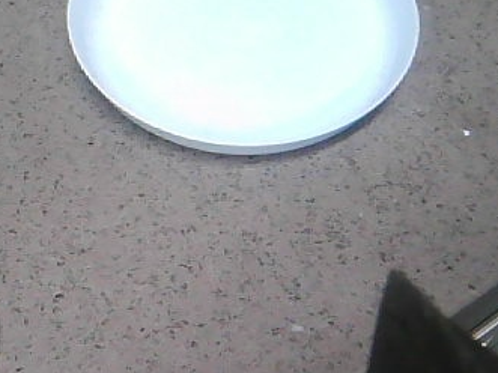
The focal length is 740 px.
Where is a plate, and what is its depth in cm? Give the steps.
Pixel: (241, 26)
Endpoints: (68, 26), (417, 26)
Size in the image = 417 − 68 = 349 px
Actual size ≈ 18.1 cm
Distance from the camera = focal length × actual size ÷ size in the image = 740 × 18.1 ÷ 349 = 38.4 cm
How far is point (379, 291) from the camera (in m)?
0.318
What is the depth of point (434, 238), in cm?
33.2
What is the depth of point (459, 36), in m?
0.404
